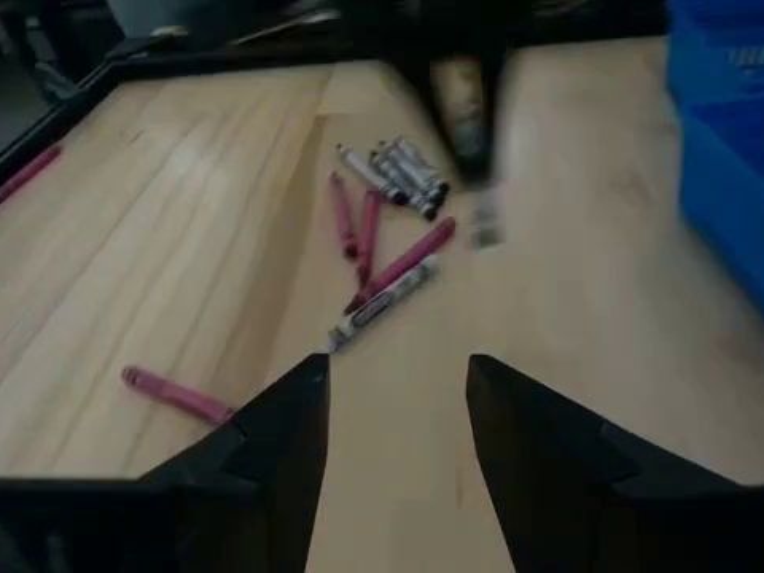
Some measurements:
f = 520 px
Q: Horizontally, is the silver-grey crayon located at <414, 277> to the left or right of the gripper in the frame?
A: right
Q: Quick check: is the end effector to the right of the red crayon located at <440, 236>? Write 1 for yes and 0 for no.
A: 0
